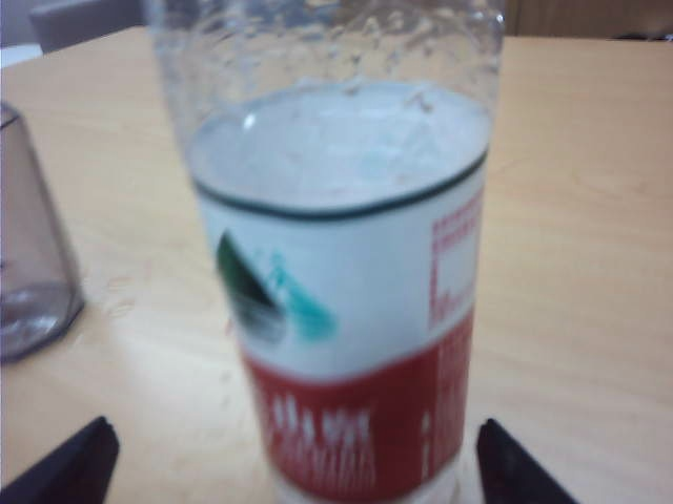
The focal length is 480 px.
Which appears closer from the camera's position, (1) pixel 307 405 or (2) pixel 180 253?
(1) pixel 307 405

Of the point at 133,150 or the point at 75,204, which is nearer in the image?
the point at 75,204

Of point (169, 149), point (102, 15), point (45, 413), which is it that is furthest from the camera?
point (102, 15)

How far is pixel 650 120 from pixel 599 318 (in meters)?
0.294

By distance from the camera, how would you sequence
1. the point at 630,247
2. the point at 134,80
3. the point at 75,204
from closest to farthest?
the point at 630,247 < the point at 75,204 < the point at 134,80

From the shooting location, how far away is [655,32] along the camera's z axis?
114.5 centimetres

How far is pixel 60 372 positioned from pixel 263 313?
0.181m

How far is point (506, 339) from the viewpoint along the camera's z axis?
22.6 centimetres

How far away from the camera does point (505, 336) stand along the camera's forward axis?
0.228 meters

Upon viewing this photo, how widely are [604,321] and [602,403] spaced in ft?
0.168

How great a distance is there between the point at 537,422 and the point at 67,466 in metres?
0.167

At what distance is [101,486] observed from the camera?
9.5 cm

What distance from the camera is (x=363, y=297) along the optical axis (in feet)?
0.298

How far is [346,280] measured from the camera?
8.8cm

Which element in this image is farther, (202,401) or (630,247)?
(630,247)

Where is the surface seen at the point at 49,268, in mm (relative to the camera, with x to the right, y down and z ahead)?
(-140, 9, 231)

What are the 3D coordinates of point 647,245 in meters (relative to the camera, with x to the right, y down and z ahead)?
(0.178, -0.003, 0.281)

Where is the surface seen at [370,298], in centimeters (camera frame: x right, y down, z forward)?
(0.5, 0.9, 9.1)

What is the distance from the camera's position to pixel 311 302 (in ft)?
0.296

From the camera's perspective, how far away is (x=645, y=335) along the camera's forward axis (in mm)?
224

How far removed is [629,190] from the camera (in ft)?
1.099

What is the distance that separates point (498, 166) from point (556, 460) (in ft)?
0.818

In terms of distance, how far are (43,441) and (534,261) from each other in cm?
25.5
